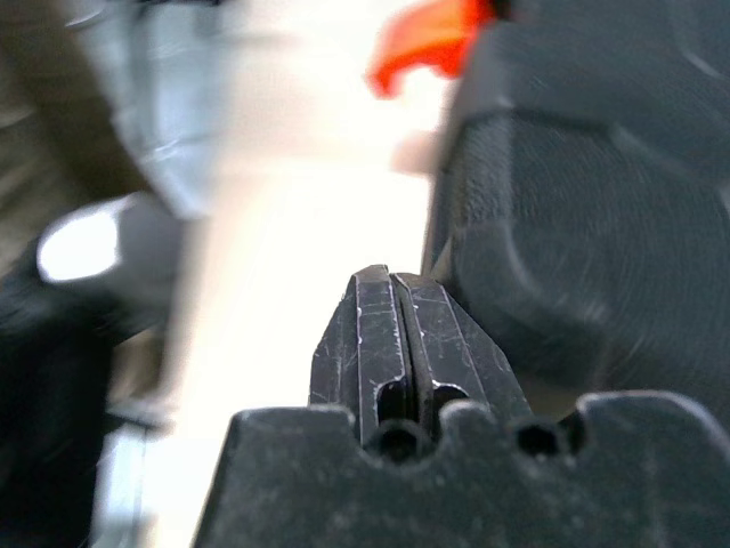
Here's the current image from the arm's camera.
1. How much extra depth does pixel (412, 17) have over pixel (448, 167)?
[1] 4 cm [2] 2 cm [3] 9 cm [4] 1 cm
[1]
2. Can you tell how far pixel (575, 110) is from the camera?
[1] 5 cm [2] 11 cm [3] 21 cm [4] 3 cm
[2]
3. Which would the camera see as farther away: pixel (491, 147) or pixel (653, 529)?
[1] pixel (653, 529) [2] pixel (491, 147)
[2]
